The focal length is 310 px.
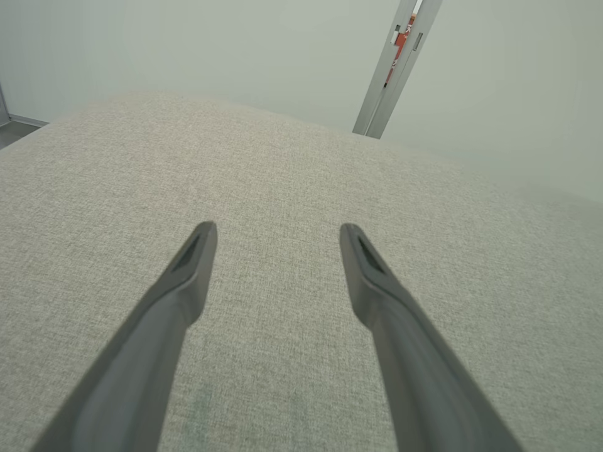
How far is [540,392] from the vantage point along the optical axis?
0.660 feet

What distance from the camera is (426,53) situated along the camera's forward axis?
66.8 centimetres

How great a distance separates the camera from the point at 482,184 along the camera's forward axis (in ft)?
1.34

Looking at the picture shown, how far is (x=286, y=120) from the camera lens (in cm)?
44.0

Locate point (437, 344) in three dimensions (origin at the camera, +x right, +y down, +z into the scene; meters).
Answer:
(0.028, 0.025, 0.067)

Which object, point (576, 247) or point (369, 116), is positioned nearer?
point (576, 247)

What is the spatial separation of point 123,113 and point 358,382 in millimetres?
371

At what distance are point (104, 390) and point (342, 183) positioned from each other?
0.28m

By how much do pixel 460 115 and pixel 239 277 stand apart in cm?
74.1

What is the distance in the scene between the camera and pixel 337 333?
0.631ft

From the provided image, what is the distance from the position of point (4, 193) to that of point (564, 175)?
1.09 meters

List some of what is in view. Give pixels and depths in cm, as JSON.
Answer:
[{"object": "post", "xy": [394, 69], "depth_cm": 69.2}]

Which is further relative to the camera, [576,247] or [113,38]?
[113,38]

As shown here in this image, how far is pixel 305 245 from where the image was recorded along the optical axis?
0.24m

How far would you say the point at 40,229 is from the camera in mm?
188

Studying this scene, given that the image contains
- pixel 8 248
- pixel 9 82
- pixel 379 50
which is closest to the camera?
pixel 8 248

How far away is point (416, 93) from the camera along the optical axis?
720 mm

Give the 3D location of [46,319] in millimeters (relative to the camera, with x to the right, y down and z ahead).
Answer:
(-139, 52, 151)
